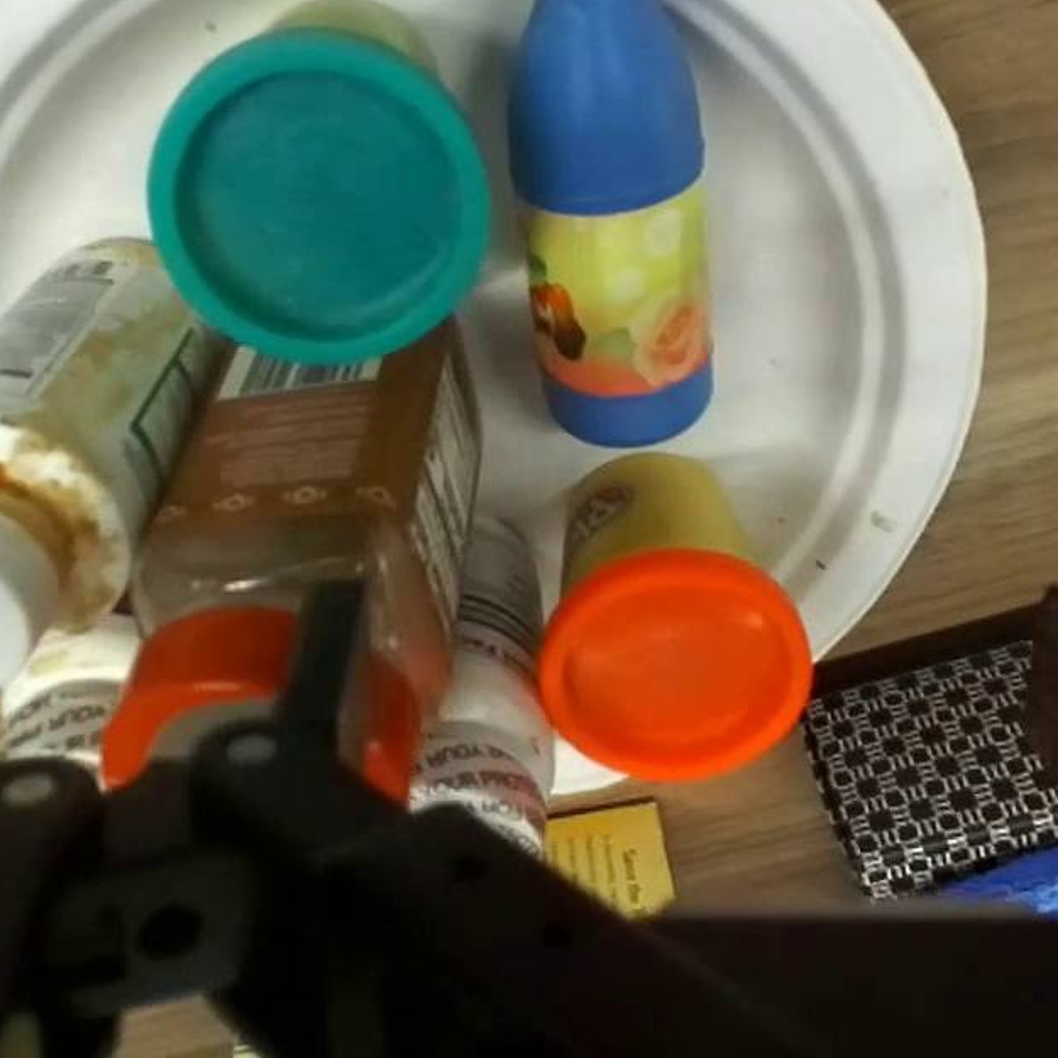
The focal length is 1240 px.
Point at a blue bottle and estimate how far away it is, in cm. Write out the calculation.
Position in the image: (603, 87)
Opposite edges: (512, 145), (701, 137)
Span in the image = sqrt((701 - 512)^2 + (145 - 137)^2) = 189 px
Actual span ≈ 3.1 cm
Depth = focal length * actual span / span in the image = 1240 * 3.1 / 189 = 20.3 cm
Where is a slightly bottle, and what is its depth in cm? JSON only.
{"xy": [16, 476], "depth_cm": 18.0}
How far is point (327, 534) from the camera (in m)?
0.183
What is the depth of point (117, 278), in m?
0.222
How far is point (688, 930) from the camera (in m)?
0.095
